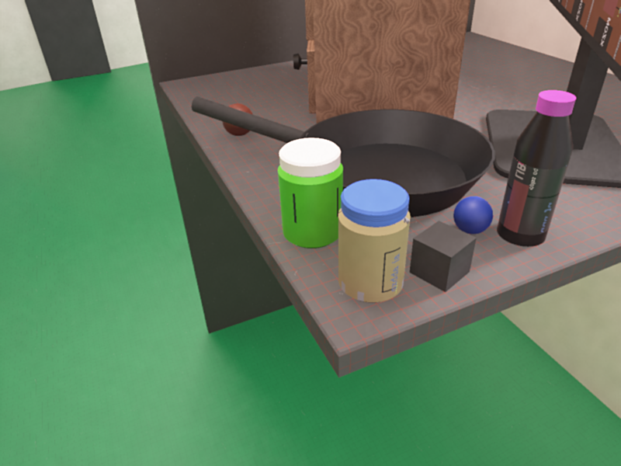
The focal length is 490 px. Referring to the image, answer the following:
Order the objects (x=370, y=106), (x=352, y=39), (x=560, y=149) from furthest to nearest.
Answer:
1. (x=370, y=106)
2. (x=352, y=39)
3. (x=560, y=149)

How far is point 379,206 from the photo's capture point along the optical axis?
38.6cm

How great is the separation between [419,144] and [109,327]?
111.8 cm

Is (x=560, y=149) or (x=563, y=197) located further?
(x=563, y=197)

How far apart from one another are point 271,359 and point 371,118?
81.3cm

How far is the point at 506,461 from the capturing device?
41.39 inches

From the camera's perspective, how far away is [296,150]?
0.471 m

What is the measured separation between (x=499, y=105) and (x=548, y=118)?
0.414 m

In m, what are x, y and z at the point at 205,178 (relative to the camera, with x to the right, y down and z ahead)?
(-0.245, -0.127, 1.129)

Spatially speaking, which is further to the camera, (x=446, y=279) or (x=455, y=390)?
(x=455, y=390)

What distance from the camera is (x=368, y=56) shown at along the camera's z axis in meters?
0.709

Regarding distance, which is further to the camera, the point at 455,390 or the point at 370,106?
the point at 455,390

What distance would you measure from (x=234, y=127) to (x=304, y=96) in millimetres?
212

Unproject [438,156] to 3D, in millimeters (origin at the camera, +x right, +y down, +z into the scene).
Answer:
(174, -104, 660)

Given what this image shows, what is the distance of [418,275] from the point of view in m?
0.462

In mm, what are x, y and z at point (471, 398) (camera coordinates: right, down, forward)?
(393, 404, 1183)

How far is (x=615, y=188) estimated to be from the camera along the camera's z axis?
0.585 meters

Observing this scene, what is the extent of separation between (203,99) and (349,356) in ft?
1.433

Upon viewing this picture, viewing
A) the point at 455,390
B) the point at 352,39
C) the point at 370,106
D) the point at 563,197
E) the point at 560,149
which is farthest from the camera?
the point at 455,390

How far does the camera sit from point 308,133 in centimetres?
64.0

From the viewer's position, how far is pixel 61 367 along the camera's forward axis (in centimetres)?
130.4

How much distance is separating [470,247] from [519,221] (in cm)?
8.0

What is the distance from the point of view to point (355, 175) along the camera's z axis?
623mm
